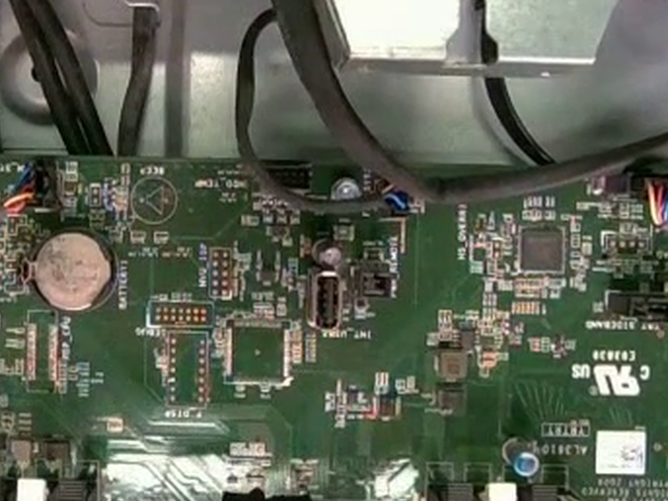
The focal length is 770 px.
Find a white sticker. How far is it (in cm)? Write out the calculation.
Position in the image: (622, 453)
Edge pixels: (596, 452), (645, 452)
Span in pixels = 645 - 596 = 49 px
Physical span ≈ 1.3 cm
Distance = focal length · physical span / span in pixels = 770 · 1.3 / 49 = 20.4 cm
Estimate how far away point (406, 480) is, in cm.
20.2
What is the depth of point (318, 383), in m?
0.203
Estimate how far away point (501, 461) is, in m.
0.202
